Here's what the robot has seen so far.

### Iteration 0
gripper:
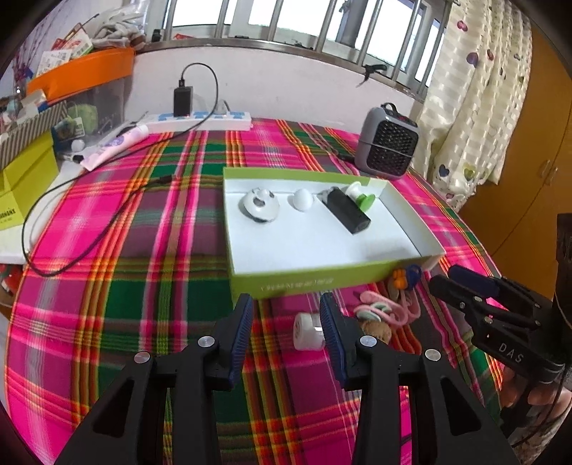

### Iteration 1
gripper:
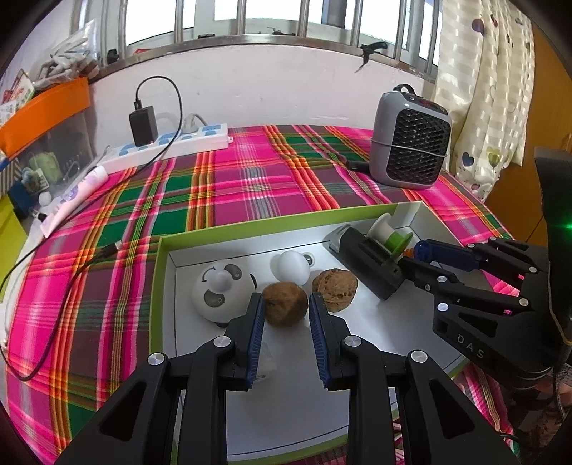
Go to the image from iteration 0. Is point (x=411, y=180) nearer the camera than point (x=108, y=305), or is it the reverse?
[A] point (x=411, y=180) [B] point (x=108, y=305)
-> [B]
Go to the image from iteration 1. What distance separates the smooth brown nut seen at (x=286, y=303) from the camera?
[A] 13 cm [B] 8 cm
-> [A]
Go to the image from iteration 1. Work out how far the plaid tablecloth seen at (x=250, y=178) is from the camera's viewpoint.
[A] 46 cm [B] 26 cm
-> [B]
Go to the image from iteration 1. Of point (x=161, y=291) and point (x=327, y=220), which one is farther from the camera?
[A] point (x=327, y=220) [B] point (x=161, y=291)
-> [A]
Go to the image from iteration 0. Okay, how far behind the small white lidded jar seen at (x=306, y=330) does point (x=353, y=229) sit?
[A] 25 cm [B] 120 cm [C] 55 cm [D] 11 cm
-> [D]
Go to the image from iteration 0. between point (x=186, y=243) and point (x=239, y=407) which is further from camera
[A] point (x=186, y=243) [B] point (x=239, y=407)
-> [A]
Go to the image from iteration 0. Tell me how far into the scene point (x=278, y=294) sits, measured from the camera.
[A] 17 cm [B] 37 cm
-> [A]
